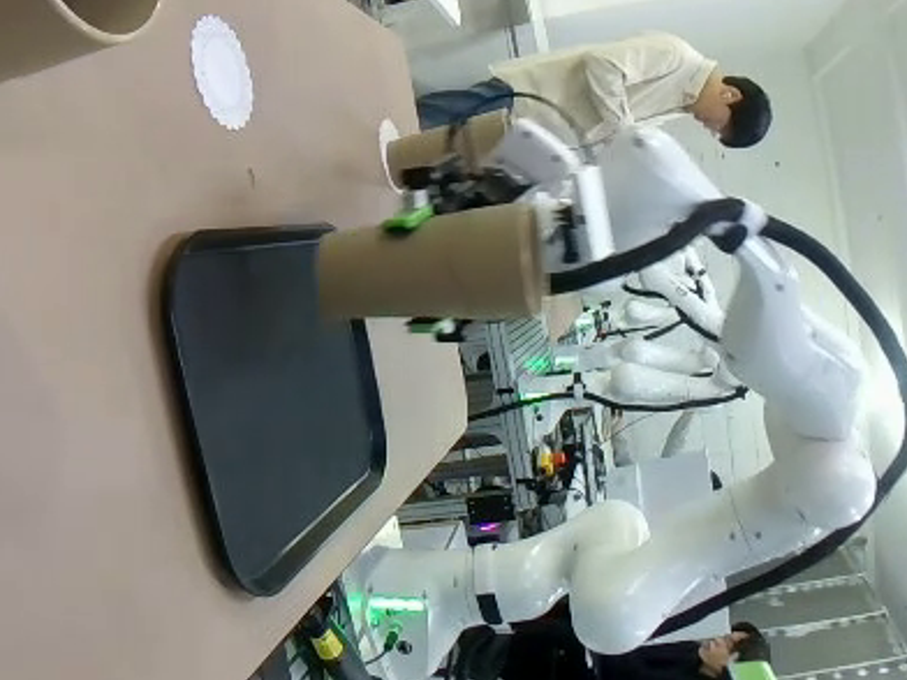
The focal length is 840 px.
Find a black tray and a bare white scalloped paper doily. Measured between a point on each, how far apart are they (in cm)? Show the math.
Black tray: at (276, 382), depth ≈ 66.0 cm
Bare white scalloped paper doily: at (218, 61), depth ≈ 60.9 cm
Gap in the image plane ≈ 26.0 cm
Depth gap = 66.0 - 60.9 = 5.1 cm
Straight-line distance = √(gap in the image plane² + depth gap²) = √(26.0² + 5.1²) = 26.5 cm
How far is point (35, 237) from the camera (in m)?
0.396
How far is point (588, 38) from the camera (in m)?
4.201
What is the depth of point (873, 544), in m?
5.134
